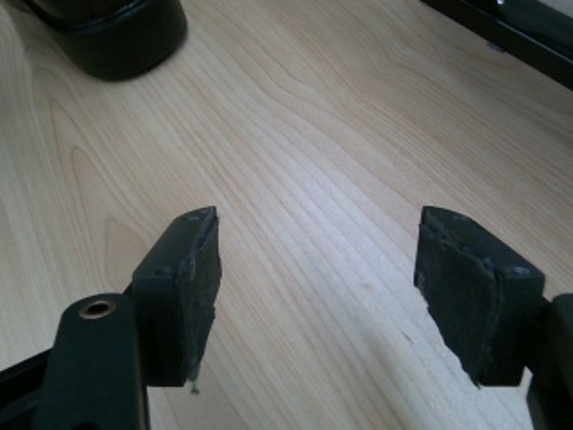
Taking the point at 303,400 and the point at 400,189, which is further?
the point at 400,189

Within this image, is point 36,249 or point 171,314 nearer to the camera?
point 171,314

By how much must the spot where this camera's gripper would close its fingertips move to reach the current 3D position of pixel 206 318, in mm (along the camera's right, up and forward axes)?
(-26, -16, -29)

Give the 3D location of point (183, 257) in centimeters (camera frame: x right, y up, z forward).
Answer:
(-1.9, -0.8, 7.4)

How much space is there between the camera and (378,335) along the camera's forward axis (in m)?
0.153

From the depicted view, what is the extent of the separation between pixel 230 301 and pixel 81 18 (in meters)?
0.180

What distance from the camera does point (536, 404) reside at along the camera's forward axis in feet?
0.211

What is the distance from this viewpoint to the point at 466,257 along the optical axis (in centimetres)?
7.5

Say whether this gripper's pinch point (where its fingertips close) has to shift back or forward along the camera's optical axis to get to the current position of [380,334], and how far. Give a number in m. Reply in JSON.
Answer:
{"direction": "forward", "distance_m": 0.041}

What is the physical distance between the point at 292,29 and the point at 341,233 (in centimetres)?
14.7

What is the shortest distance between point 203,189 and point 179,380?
0.135 m

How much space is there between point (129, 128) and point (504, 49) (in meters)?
0.215

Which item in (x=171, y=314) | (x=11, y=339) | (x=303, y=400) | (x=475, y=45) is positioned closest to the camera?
(x=171, y=314)

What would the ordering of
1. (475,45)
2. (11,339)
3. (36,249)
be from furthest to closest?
1. (475,45)
2. (36,249)
3. (11,339)

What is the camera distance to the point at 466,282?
7.5cm

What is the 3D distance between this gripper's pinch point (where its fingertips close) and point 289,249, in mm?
65

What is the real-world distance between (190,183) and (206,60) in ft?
0.304

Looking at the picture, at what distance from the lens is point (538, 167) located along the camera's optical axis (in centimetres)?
17.8

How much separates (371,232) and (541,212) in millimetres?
73

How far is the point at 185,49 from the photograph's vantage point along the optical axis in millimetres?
253

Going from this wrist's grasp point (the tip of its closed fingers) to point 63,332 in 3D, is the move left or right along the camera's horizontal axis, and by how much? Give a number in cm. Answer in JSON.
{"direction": "left", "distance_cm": 4.5}

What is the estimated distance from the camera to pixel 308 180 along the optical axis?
0.630 feet

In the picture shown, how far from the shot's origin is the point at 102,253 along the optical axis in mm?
189

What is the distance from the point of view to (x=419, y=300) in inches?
6.20

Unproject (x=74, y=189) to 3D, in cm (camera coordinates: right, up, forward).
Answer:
(-11.5, 1.4, 21.1)

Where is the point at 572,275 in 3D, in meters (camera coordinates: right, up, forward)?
(0.114, -0.024, 0.154)

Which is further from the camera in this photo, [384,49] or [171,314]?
[384,49]
